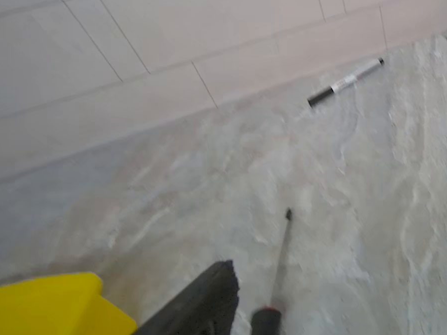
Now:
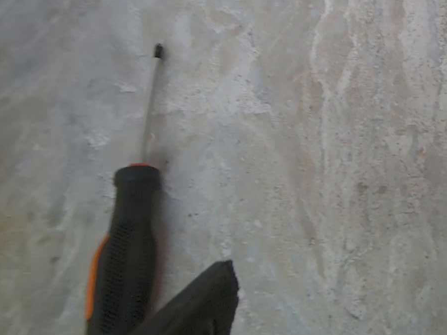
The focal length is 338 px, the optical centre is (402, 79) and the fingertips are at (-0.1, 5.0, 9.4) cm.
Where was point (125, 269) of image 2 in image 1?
out of view
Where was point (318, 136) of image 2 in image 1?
[405, 307]
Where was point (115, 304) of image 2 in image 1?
out of view
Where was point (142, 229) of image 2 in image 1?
out of view
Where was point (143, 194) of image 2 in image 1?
out of view
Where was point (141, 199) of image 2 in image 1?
out of view
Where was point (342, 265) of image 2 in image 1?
out of view
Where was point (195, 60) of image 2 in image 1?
[313, 225]
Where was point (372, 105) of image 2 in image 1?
out of view
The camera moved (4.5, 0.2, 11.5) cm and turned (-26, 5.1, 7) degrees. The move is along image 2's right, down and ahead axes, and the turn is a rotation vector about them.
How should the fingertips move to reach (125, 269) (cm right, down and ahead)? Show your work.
Match in image 1: out of view, so can't triangulate
Depth by eye ≈ 19.9 cm
Right of the camera ≈ -16.3 cm
Down from the camera ≈ 10.4 cm
Offset = (right, down, depth) − fingertips = (-16.3, 10.4, 19.9) − (-0.1, 5.0, 9.4) = (-16.2, 5.4, 10.5) cm
Between the fingers? no
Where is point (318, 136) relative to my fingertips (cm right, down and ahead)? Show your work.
Match in image 1: (405, 307)
Lens distortion: small
Corrected for the turn = (405, 307) rotated by (26, -5.1, -7) degrees = (391, 127)
Shift in x = 391 − 318 = 73 px
Pixels from centre = 391 − 402 = -11 px
Depth = (focal length × move right − pixels from centre × move ahead) / shift = (338 × 4.5 − (-11) × 11.5) / 73 = (1521 − (-126.5)) / 73 = 1647.5 / 73 = 22.6 cm
Right of the camera ≈ -5.6 cm
Down from the camera ≈ 3.6 cm
Offset = (right, down, depth) − fingertips = (-5.6, 3.6, 22.6) − (-0.1, 5.0, 9.4) = (-5.5, -1.4, 13.2) cm
Between the fingers? no
